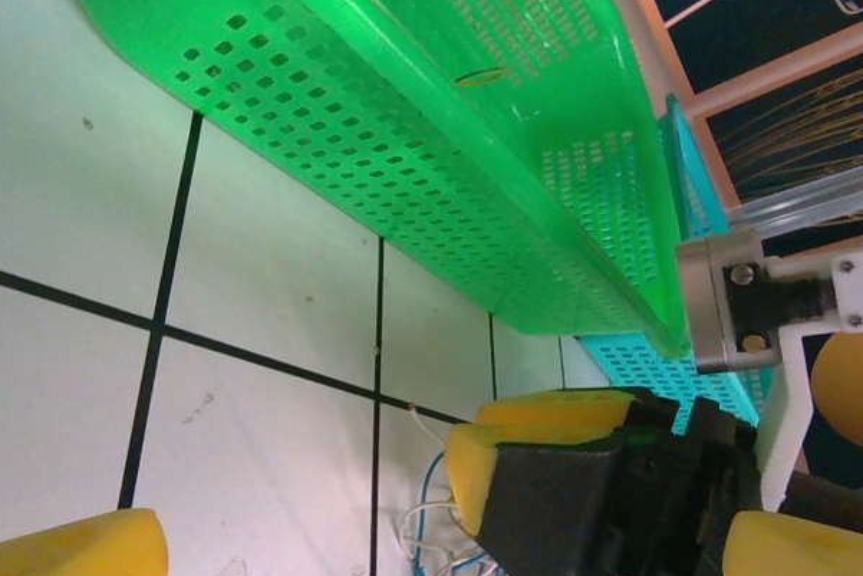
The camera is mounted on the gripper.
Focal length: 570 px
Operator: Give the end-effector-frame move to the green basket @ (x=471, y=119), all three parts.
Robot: Move 0.008 m right, 0.055 m up and 0.098 m forward.
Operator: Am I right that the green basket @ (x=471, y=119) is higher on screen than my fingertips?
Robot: Yes.
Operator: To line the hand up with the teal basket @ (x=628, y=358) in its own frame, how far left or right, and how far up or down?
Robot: To line the gripper up with the teal basket @ (x=628, y=358) in its own frame, it should move 0.148 m right and 0.144 m down.
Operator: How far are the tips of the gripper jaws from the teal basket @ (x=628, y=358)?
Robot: 0.382 m, roughly.
